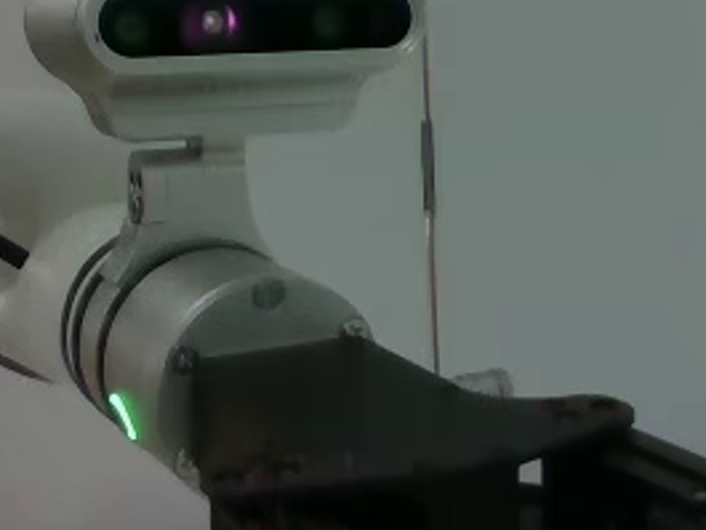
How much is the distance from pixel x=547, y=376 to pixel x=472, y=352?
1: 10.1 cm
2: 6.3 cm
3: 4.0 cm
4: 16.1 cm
3

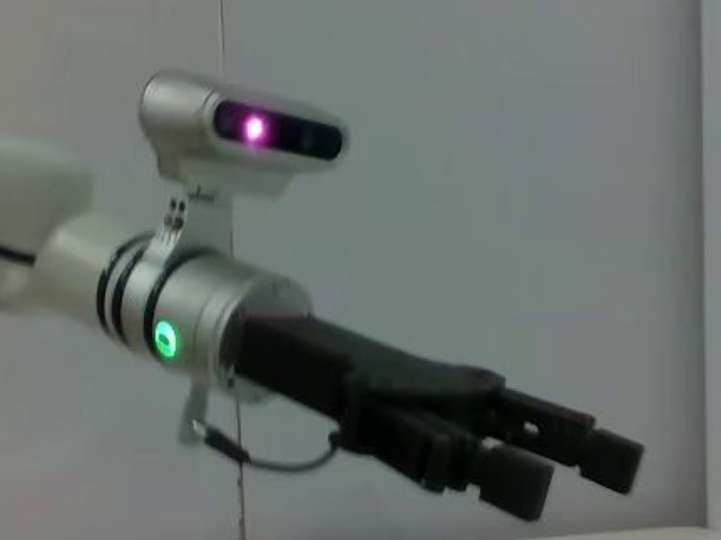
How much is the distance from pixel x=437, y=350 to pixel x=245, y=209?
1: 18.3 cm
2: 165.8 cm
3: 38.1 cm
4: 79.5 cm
1

